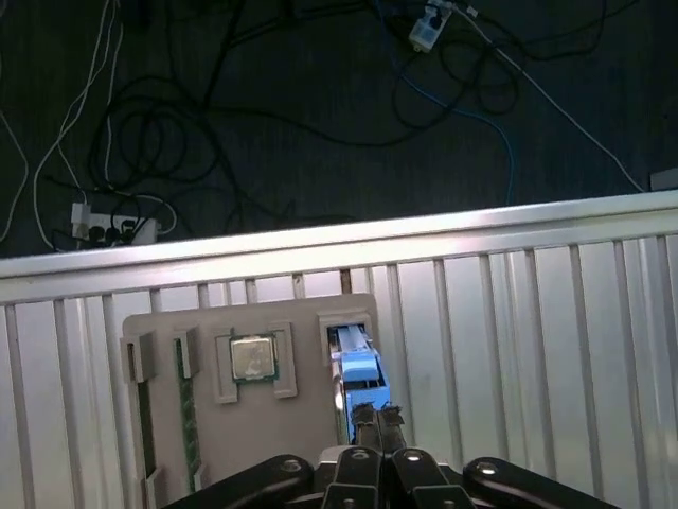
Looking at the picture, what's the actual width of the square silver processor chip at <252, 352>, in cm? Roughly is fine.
Somewhere near 3 cm.
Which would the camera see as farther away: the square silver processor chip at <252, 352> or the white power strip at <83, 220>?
The white power strip, by depth.
